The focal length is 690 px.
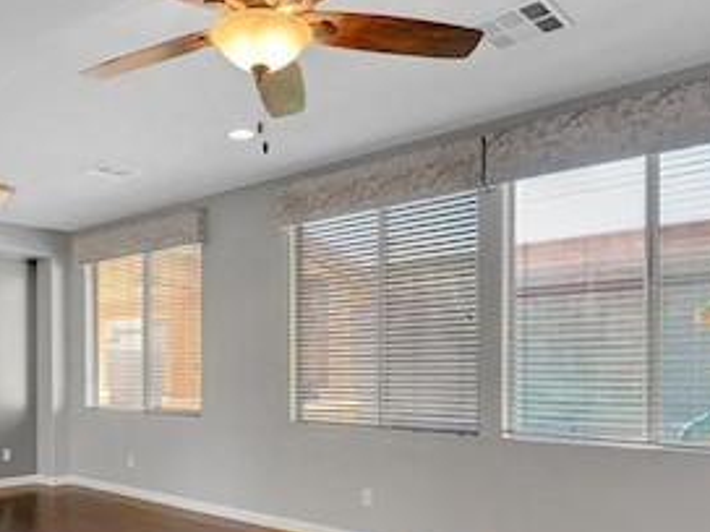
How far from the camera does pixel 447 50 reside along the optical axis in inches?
99.9

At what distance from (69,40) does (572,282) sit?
2.89 meters

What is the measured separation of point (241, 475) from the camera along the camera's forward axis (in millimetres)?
5282

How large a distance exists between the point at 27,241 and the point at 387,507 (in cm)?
459

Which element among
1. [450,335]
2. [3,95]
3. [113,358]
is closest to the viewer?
[3,95]

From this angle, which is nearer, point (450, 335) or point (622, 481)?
point (622, 481)

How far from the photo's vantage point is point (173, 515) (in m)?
5.36

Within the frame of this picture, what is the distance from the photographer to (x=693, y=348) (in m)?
3.71

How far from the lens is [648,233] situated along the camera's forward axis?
3.92 meters

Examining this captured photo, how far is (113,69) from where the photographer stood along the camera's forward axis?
2.52 m

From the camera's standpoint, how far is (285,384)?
514cm

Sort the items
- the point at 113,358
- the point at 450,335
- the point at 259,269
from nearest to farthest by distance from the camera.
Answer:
the point at 450,335 < the point at 259,269 < the point at 113,358

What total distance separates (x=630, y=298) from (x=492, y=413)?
96 cm

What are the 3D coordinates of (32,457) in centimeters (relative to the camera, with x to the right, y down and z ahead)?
(-355, 209, 686)

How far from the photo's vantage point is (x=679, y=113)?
3.80 meters

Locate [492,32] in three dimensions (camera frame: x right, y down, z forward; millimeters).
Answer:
(553, -981, 3321)

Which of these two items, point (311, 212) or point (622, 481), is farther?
point (311, 212)

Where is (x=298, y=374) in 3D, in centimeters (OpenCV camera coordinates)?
(-45, 83, 512)

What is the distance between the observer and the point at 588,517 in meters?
3.77

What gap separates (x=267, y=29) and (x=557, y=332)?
258cm

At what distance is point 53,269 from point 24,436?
1854 millimetres

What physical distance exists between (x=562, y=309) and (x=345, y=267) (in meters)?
1.56

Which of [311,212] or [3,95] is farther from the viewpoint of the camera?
[311,212]
